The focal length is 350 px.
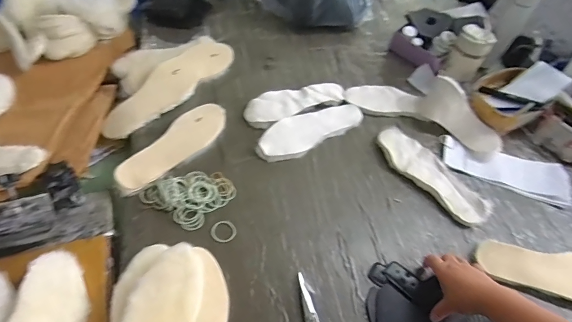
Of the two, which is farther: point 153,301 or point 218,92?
point 218,92

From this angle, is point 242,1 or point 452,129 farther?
point 242,1

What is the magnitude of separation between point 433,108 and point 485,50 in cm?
18.8

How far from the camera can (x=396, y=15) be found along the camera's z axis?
45.79 inches

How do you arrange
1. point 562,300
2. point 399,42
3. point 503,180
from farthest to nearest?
point 399,42 > point 503,180 > point 562,300

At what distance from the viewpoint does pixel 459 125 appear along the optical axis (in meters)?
0.824

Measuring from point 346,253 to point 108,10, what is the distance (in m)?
0.796

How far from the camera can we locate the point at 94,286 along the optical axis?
56.4cm

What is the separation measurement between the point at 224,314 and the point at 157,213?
8.81 inches

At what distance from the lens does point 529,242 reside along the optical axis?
2.276 ft

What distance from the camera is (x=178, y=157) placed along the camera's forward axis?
2.359 ft

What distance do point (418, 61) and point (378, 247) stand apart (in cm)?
58.2

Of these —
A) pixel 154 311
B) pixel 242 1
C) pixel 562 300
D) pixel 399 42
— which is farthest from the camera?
pixel 242 1

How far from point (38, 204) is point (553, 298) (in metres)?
0.882

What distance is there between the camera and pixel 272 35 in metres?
1.034

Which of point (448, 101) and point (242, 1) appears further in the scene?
point (242, 1)

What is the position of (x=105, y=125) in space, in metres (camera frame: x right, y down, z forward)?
(-0.388, -0.075, 0.748)

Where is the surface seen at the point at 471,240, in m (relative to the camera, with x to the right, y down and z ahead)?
(0.360, 0.154, 0.688)

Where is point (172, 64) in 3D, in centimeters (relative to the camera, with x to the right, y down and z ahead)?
(-27.0, -22.8, 82.9)

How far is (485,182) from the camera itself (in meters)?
0.779

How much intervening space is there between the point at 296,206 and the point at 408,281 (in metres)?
0.241

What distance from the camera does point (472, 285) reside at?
20.07 inches

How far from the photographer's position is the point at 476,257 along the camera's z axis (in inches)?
25.54
